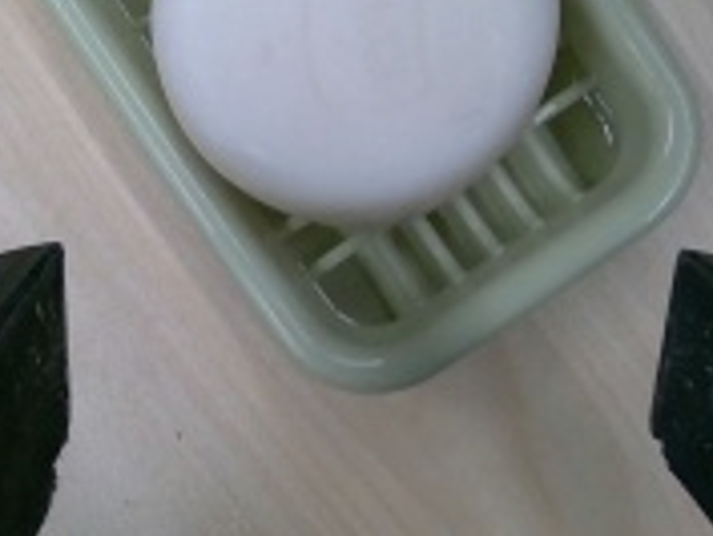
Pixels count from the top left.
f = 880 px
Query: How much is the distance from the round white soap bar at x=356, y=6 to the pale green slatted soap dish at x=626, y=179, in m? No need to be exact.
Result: Close to 0.06 m.
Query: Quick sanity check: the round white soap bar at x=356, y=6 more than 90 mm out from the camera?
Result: yes
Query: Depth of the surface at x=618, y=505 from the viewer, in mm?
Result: 194 mm.
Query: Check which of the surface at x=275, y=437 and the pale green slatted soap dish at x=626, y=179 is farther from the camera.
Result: The surface at x=275, y=437, by depth.
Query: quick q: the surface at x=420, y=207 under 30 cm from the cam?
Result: yes
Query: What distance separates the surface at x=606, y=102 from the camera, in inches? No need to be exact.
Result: 7 in, roughly.
